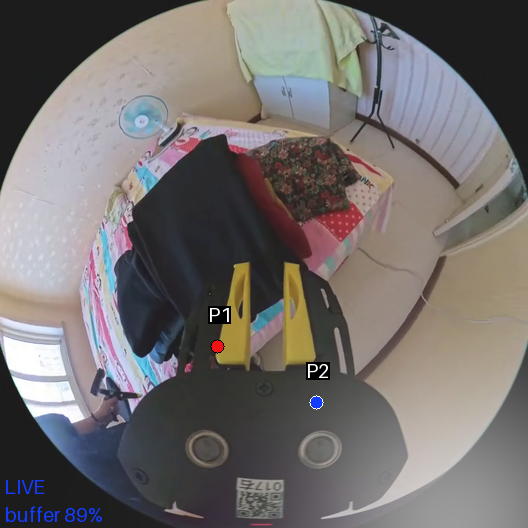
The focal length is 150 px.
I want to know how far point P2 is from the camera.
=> 3.9 cm
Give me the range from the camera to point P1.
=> 6.5 cm
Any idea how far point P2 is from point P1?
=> 4.8 cm
